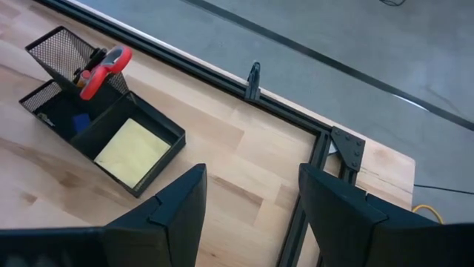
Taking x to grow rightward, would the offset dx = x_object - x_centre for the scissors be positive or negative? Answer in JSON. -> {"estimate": "negative"}
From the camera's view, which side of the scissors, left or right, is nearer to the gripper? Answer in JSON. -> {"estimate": "right"}
